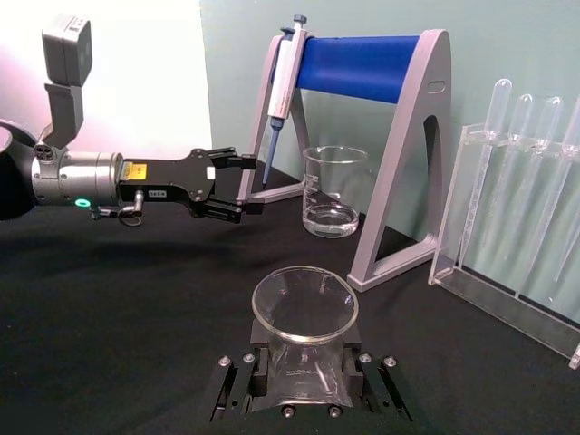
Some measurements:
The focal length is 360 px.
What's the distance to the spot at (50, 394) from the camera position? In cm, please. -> Approximately 28.3 cm.
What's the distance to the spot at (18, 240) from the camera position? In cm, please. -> Approximately 50.1 cm.
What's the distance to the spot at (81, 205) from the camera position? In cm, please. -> Approximately 36.1 cm.
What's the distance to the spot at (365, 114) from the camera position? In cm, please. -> Approximately 55.5 cm.
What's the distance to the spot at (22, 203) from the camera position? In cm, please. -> Approximately 34.4 cm.
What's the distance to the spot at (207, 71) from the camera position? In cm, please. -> Approximately 99.4 cm.
